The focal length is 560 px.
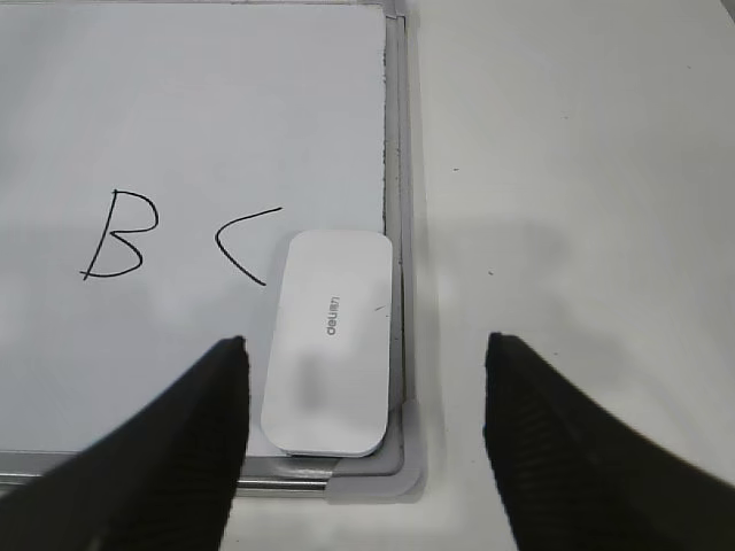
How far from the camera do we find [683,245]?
0.378 meters

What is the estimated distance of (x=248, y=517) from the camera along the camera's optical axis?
28.5 cm

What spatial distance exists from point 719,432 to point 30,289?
1.336 feet

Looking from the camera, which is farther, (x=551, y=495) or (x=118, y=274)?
(x=118, y=274)

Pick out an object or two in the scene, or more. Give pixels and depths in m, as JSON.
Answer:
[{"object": "white eraser", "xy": [330, 342], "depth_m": 0.293}]

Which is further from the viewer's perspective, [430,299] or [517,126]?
[517,126]

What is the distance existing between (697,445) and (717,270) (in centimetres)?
12.2

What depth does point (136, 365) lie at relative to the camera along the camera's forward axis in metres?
0.320

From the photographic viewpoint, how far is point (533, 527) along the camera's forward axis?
93mm

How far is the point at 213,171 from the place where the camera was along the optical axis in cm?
40.7

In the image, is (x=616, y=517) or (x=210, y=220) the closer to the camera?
(x=616, y=517)

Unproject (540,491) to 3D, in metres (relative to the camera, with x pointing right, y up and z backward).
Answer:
(0.027, -0.038, -0.091)

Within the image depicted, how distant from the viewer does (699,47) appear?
1.640 ft

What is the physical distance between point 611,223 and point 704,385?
0.391 ft

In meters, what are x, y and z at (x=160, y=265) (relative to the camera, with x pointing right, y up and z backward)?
(-0.133, -0.007, -0.360)

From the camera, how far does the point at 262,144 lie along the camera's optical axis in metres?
0.424

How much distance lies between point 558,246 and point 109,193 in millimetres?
311

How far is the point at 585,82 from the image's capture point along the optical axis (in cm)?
47.5
